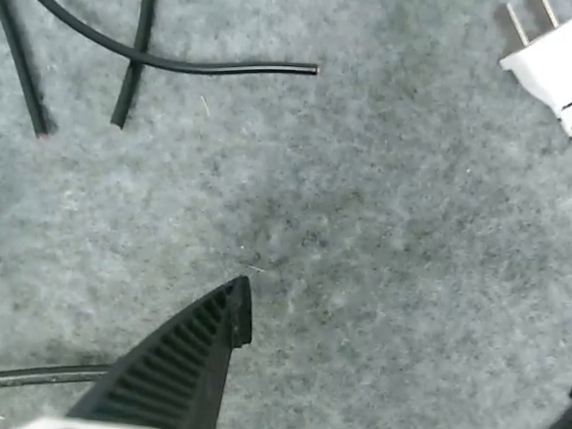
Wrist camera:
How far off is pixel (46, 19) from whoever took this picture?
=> 15.0 cm
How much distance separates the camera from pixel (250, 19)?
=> 15.2 cm
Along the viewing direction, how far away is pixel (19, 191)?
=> 14.6 cm
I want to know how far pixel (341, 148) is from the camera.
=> 14.9 cm
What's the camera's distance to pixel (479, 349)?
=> 14.7 cm
